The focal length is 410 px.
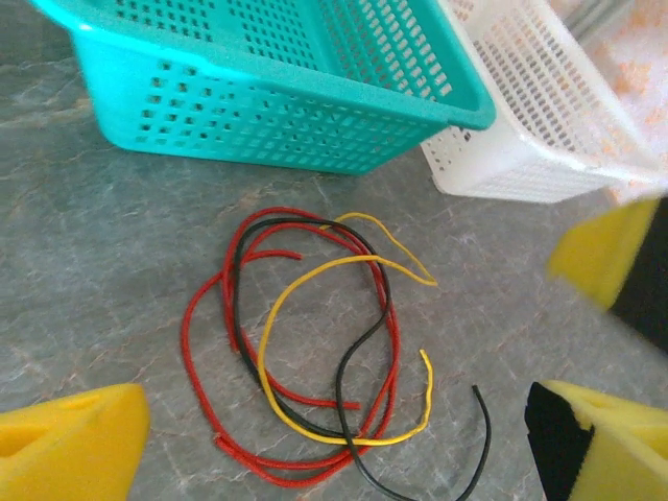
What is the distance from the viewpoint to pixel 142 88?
7.31 inches

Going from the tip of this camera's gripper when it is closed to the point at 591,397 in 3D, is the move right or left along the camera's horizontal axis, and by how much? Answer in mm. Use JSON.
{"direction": "right", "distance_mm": 51}

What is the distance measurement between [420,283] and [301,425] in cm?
14.6

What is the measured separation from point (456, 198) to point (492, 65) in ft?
0.886

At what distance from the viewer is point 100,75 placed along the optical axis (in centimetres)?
18.0

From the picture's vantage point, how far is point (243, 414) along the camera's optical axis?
0.206 meters

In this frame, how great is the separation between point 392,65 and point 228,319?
0.243 meters

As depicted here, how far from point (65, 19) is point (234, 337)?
154mm

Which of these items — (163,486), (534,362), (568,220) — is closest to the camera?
(163,486)

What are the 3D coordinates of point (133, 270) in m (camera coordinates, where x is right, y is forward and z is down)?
(-0.102, 0.213, 0.010)

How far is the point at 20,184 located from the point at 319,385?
7.45 inches

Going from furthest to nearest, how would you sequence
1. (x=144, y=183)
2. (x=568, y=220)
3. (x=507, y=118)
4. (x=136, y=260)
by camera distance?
(x=568, y=220) > (x=507, y=118) > (x=144, y=183) > (x=136, y=260)

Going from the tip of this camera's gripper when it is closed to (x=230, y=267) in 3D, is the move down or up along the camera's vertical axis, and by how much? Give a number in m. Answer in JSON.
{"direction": "up", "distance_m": 0.025}

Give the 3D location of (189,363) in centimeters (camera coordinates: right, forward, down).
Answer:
(-6.9, 20.2, 5.6)

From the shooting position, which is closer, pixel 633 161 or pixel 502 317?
pixel 502 317

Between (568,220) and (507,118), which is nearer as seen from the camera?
(507,118)

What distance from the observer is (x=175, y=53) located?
0.154 metres

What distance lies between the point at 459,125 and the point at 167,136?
16.9 cm

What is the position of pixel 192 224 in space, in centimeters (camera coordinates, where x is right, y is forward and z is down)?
(-8.1, 24.3, -1.6)

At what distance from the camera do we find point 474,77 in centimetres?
28.2

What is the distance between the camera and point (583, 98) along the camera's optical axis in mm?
467

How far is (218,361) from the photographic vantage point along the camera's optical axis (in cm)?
21.2

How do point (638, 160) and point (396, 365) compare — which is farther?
point (638, 160)

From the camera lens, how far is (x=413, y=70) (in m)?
0.317

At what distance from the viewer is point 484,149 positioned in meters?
0.315

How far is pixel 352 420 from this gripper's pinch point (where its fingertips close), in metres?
0.153

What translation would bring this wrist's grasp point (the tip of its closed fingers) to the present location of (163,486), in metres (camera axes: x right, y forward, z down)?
(-0.073, 0.082, 0.067)
